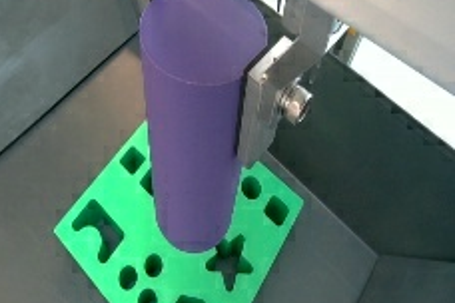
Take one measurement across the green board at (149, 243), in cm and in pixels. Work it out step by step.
Physical size ≈ 23.8 cm
Endpoints: (75, 203), (253, 299)
Size in pixels = √((253 - 75)² + (299 - 203)²) = 202 px
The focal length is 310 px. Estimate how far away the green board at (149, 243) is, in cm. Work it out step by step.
Distance = focal length × physical size / size in pixels = 310 × 23.8 / 202 = 36.5 cm
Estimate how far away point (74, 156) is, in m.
0.487
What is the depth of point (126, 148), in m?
0.435
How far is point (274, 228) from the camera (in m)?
0.392
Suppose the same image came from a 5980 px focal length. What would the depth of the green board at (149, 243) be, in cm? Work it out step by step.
Distance = focal length × physical size / size in pixels = 5980 × 23.8 / 202 = 704.6 cm
